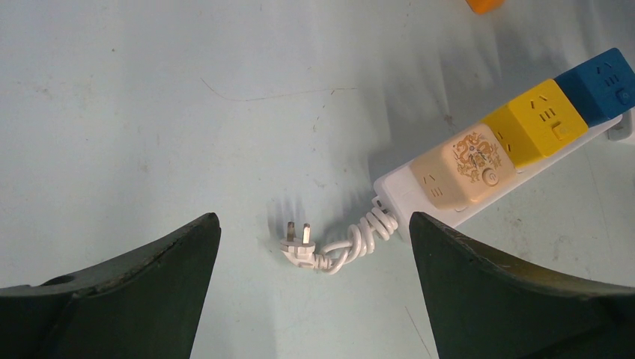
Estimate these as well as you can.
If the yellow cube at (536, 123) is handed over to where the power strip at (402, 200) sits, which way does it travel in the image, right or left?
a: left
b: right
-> a
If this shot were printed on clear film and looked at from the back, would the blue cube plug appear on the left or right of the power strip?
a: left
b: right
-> a
